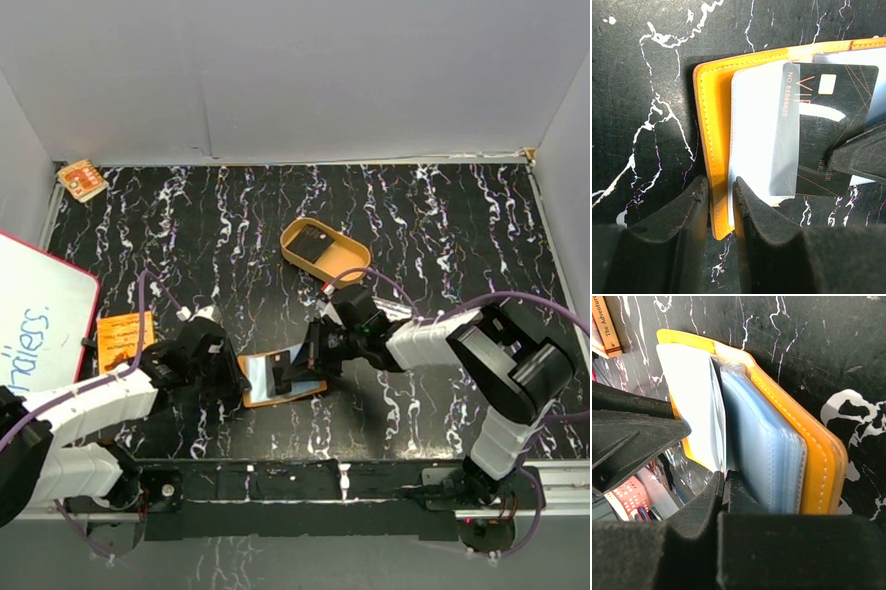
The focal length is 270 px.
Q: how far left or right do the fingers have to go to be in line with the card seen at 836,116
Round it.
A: 7 cm to the right
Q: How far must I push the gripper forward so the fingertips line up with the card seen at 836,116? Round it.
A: 3 cm
